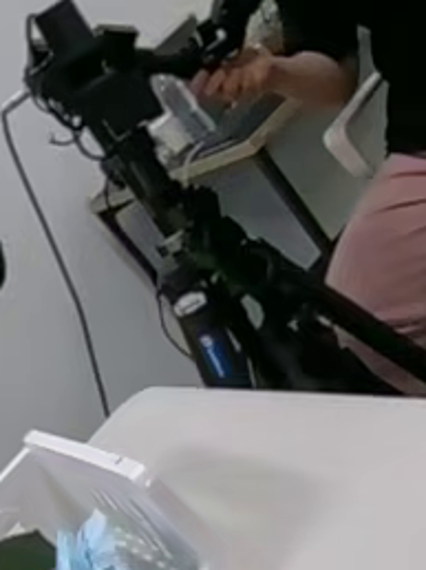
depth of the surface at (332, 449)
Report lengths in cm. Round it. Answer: 69
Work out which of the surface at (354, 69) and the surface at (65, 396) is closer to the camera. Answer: surface at (354, 69)
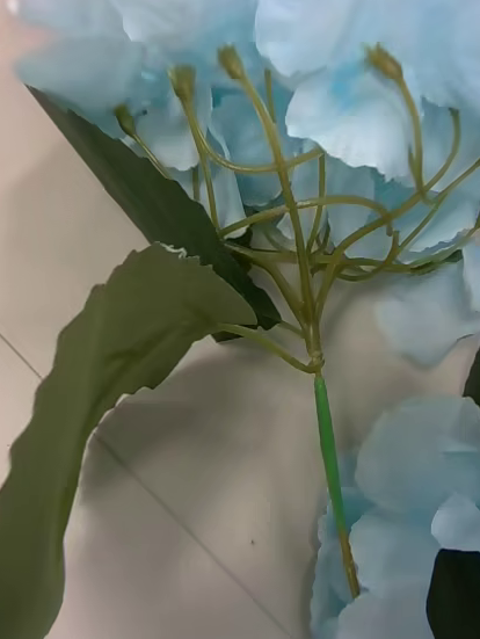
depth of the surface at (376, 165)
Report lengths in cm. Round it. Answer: 10
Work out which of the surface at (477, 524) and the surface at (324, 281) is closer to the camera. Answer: surface at (477, 524)
